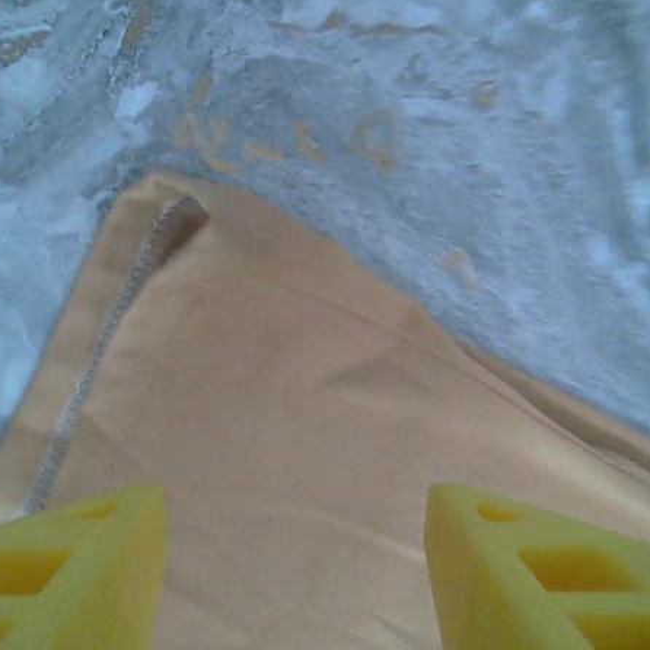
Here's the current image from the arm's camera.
the shirt at x=295, y=388 separation from fingertips:
2.5 inches
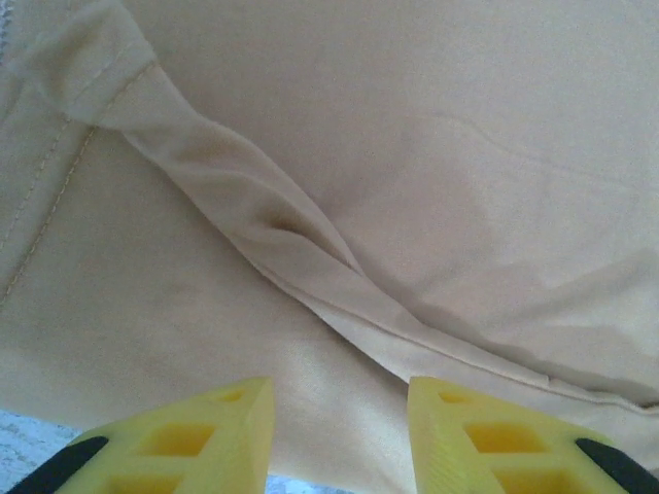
the shirt at x=463, y=154 separation from fingertips:
3.9 inches
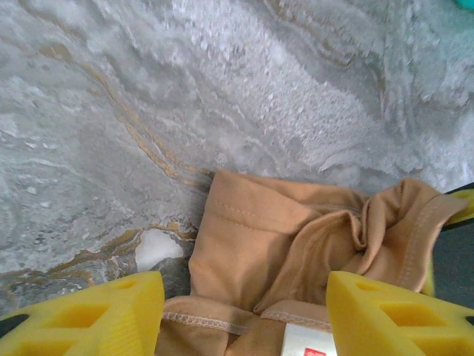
the stitched hem at x=215, y=322 separation from fingertips:
1.7 inches
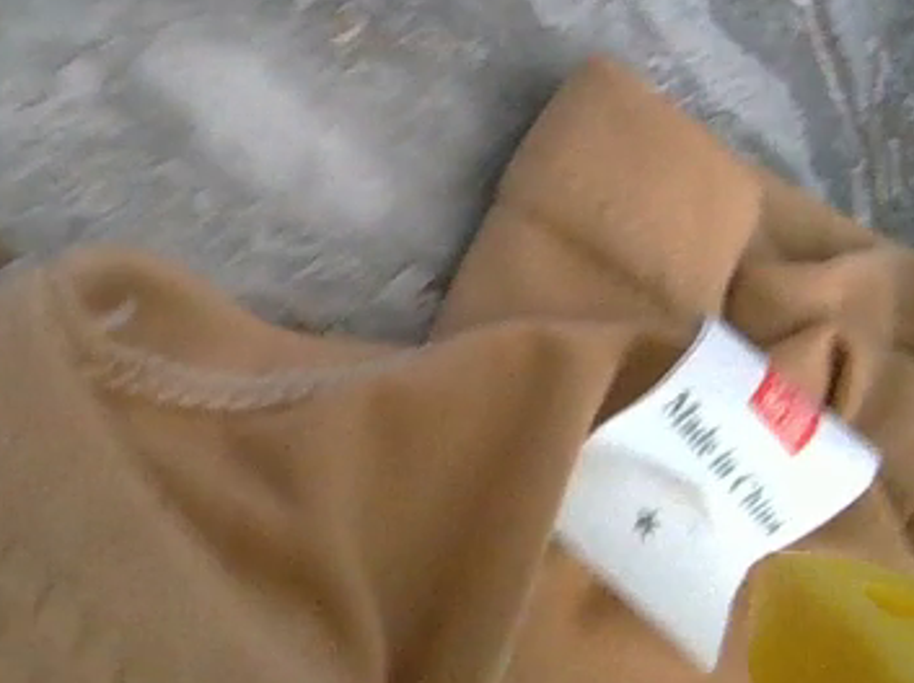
the inside-out t-shirt at x=154, y=591 separation from fingertips:
1.2 inches
